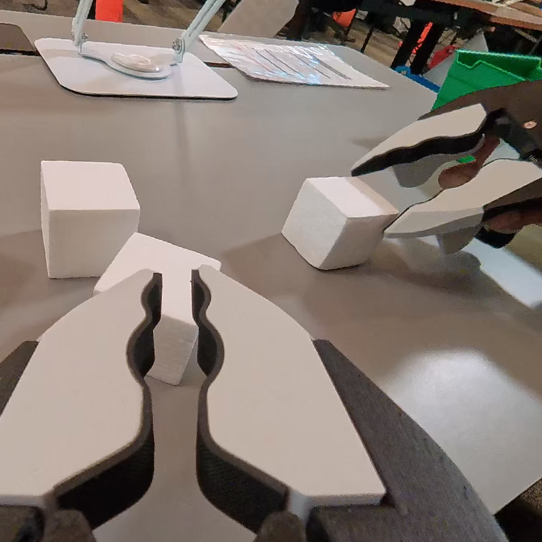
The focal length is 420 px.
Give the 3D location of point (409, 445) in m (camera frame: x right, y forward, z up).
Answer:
(0.023, 0.076, -0.030)

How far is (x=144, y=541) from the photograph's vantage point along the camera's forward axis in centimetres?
14.7

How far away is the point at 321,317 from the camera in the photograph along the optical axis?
0.284 meters

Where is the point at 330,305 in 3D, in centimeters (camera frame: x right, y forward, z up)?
(3.7, 29.6, -2.5)

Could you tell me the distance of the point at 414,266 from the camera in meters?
0.371

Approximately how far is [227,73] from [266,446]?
2.088ft

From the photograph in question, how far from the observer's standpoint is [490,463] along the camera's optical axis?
24.1 cm

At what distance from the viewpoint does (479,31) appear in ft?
10.234

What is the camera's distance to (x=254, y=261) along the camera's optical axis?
1.000 feet

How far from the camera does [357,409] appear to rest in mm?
81

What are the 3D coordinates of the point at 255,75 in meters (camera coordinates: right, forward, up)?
(-0.029, 0.632, 0.277)

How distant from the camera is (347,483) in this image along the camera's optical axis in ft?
0.221

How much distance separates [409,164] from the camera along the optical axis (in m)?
0.353
